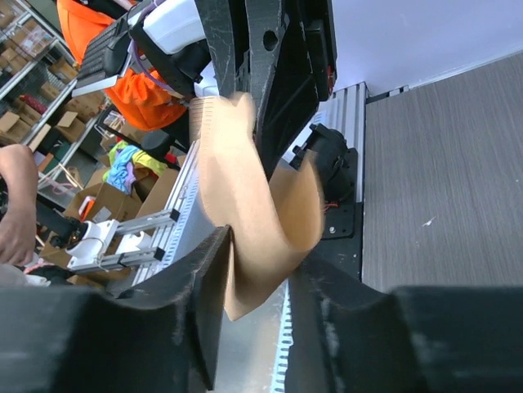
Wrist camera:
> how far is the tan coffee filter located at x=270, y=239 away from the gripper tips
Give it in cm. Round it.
Straight-line range from the fingertips to the tan coffee filter: 4 cm.
